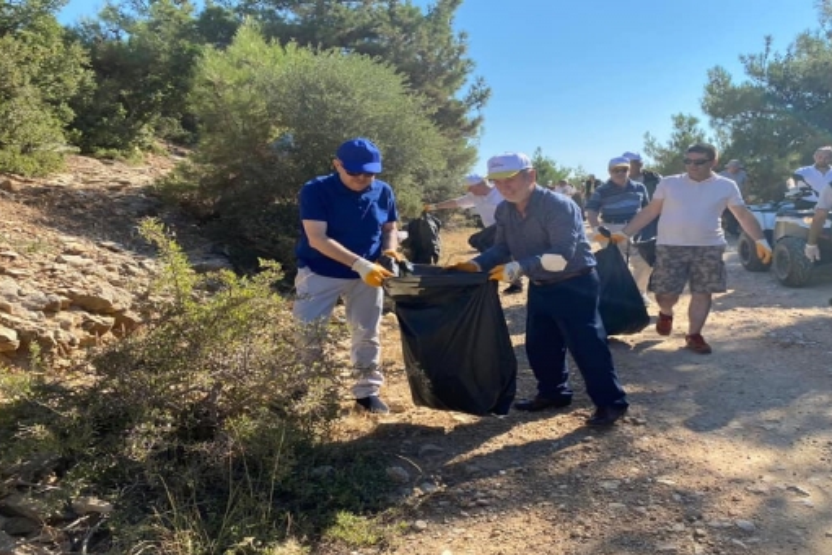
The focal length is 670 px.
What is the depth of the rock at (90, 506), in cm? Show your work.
Opposite edges: (71, 505), (113, 506)
Physical size ≈ 15.7 cm
Size in pixels = √((113 - 71)² + (506 - 505)²) = 42 px
Distance from the camera = focal length × physical size / size in pixels = 670 × 15.7 / 42 = 250.5 cm
